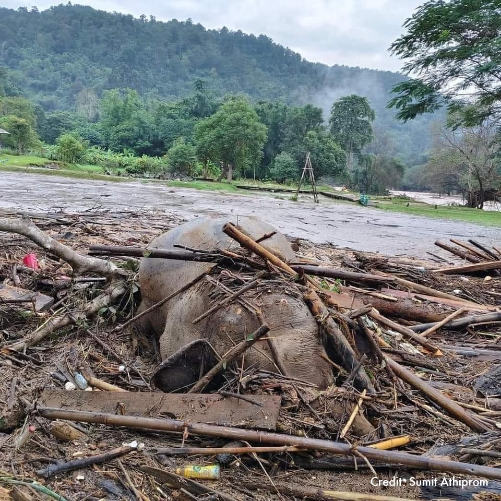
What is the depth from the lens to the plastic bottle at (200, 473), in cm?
205.9
